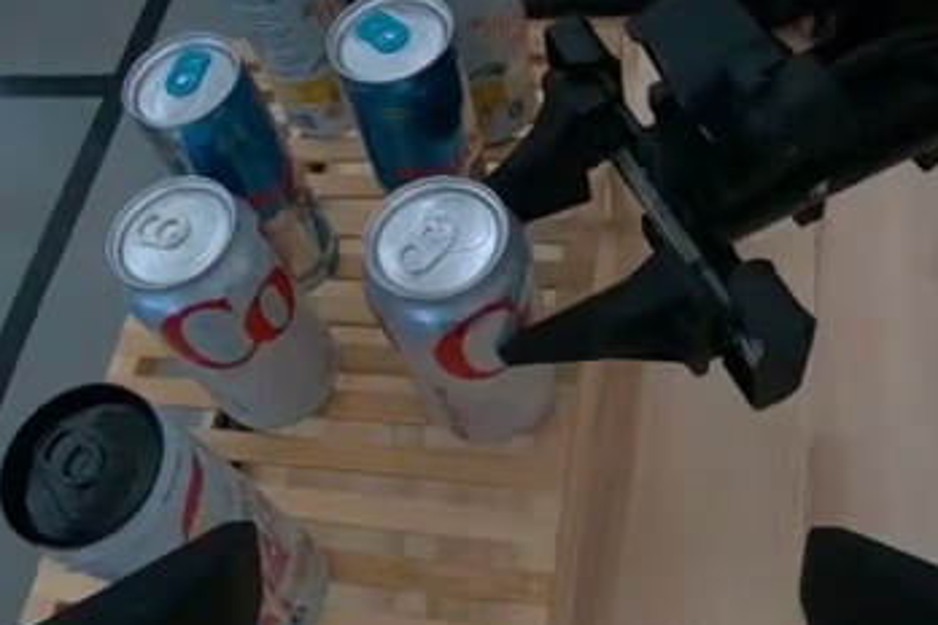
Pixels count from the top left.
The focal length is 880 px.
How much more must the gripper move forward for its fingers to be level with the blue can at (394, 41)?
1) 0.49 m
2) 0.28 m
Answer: 2
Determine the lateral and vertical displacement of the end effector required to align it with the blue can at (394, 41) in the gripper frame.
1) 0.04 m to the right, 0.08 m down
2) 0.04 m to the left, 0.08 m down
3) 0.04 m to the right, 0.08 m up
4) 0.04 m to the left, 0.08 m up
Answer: 4
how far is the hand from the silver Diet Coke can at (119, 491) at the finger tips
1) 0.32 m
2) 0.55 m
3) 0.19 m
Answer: 3
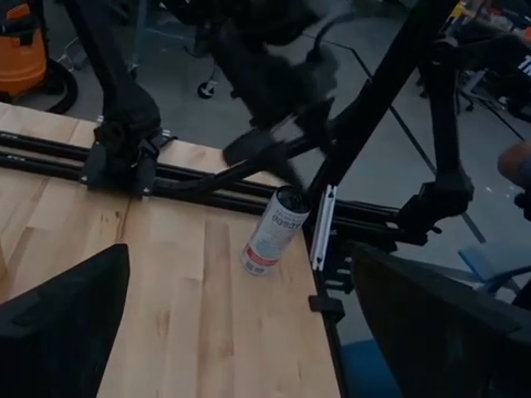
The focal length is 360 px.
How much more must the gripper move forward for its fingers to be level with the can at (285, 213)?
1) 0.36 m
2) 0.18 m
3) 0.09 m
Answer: 1
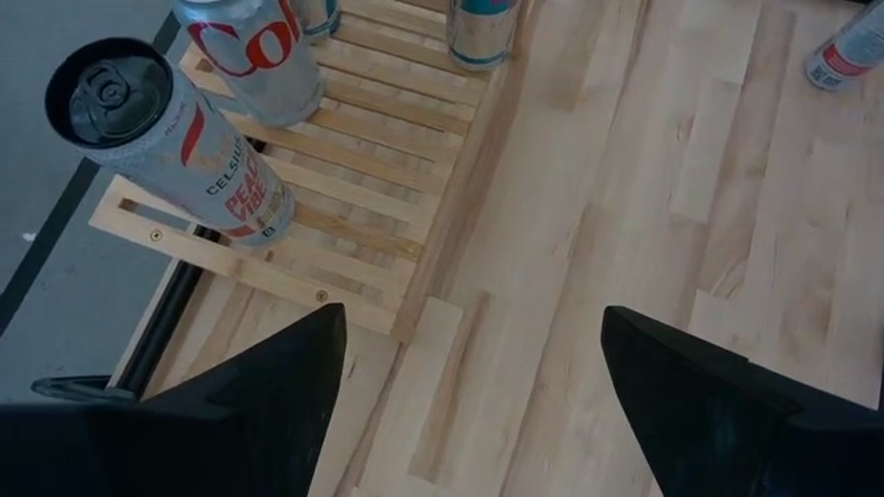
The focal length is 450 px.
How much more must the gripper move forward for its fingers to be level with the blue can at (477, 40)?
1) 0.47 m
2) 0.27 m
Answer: 2
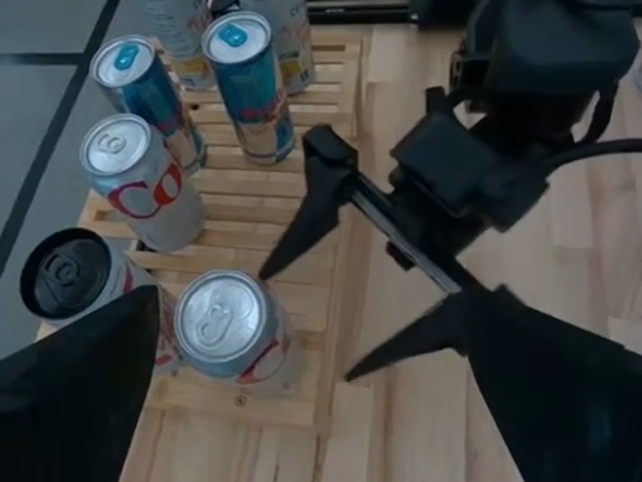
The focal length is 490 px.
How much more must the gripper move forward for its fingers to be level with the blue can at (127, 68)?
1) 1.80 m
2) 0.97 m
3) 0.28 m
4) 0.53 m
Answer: 3
